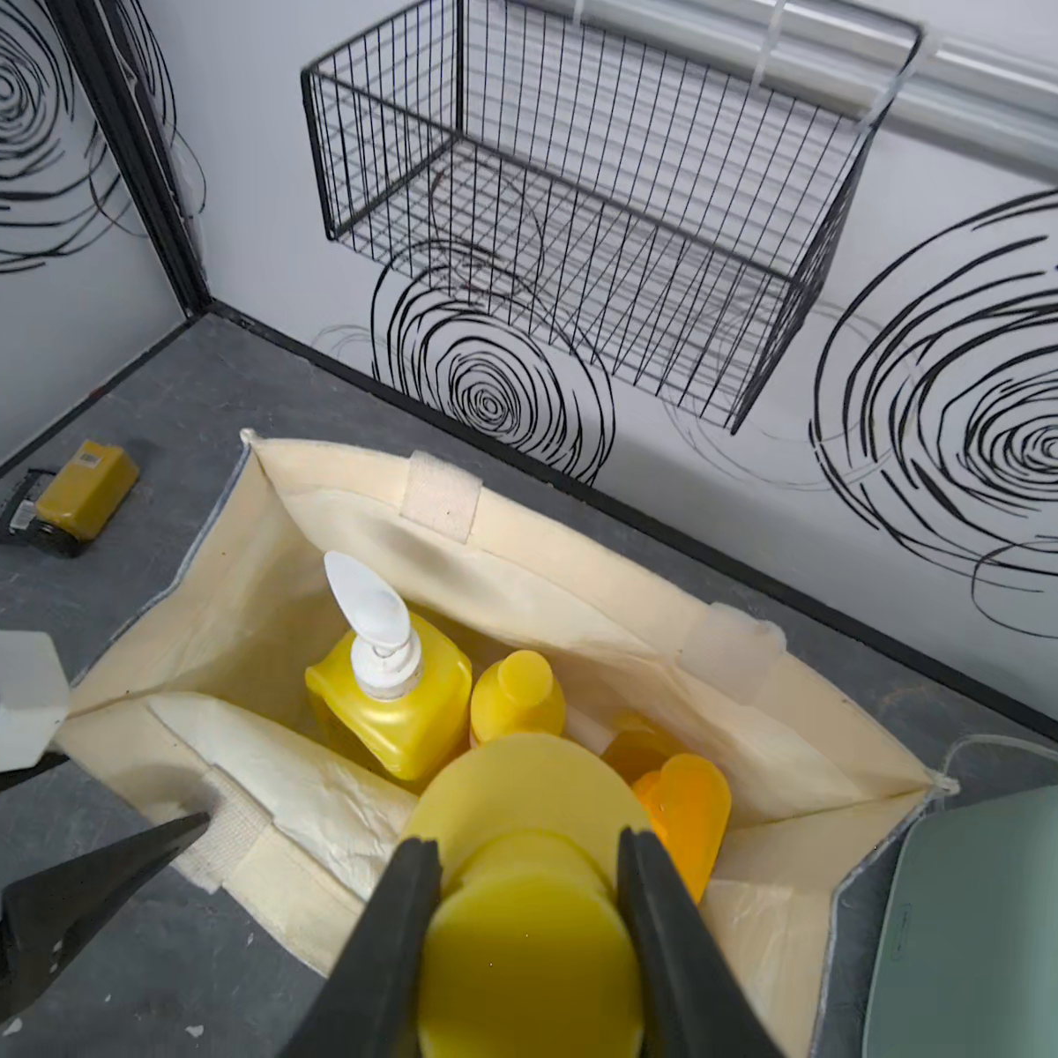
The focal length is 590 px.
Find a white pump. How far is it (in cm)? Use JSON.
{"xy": [375, 604], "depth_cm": 26.0}
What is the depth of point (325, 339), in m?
0.754
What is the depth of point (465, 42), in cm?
40.5
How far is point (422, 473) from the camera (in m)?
0.317
